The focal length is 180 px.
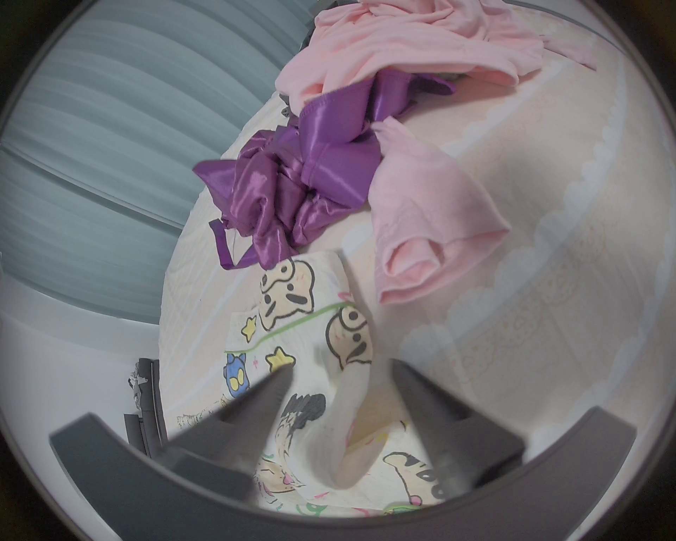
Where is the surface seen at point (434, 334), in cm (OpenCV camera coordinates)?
(4.7, 3.1, 7.9)

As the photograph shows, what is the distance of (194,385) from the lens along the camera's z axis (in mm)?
245

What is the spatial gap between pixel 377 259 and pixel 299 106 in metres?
0.141

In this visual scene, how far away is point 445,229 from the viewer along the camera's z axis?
2.96 inches

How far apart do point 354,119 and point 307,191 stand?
2.39 inches

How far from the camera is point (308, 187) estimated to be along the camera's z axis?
0.416ft

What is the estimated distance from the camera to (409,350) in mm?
84

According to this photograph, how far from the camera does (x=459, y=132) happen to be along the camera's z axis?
0.092 metres

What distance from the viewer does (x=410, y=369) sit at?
7.8cm

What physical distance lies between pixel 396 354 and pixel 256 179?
13.4cm

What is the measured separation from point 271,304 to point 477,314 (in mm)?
113

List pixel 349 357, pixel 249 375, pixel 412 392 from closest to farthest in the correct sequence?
1. pixel 412 392
2. pixel 349 357
3. pixel 249 375

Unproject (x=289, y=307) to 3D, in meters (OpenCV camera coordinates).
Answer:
(-0.028, 0.021, 0.104)

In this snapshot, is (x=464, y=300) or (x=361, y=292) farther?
(x=361, y=292)

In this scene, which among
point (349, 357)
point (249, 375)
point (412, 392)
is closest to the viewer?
point (412, 392)

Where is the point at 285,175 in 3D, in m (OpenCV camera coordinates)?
(-0.036, -0.066, 0.115)

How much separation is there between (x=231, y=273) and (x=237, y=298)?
4.8 centimetres

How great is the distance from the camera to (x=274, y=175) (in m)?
0.108

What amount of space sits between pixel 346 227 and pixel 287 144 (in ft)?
0.290

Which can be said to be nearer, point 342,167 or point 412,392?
point 412,392

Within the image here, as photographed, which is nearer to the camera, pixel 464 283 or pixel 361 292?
pixel 464 283

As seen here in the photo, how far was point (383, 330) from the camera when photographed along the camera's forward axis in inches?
3.71

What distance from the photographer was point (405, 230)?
80 mm
